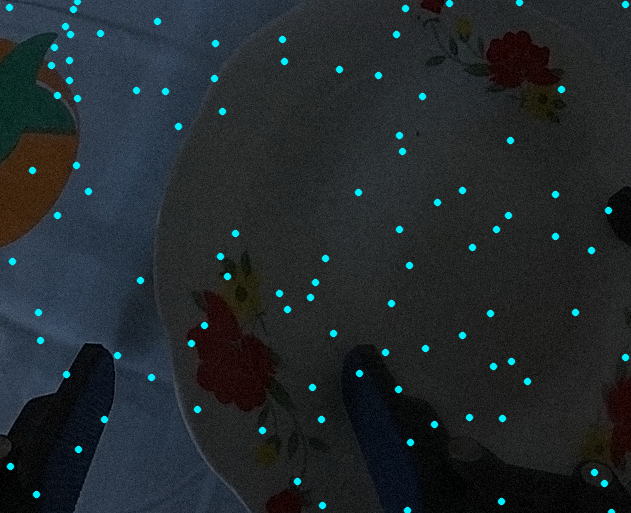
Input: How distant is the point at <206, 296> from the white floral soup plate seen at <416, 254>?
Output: roughly 6.6 centimeters
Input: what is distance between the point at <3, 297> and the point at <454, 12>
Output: The distance is about 16.1 centimeters.
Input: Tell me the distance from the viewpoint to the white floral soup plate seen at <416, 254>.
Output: That's 14.0 centimeters.
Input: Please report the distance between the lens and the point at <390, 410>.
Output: Maybe 9.3 centimeters.
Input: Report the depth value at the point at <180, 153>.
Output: Its depth is about 10.0 centimeters.
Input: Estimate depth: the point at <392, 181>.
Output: About 14.1 centimeters.
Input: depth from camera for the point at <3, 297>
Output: Roughly 11.6 centimeters.
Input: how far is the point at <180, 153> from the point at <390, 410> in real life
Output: It's about 7.0 centimeters.
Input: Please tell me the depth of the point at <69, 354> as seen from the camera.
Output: Looks like 11.9 centimeters.
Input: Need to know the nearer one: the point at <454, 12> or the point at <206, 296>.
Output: The point at <206, 296>, I think.
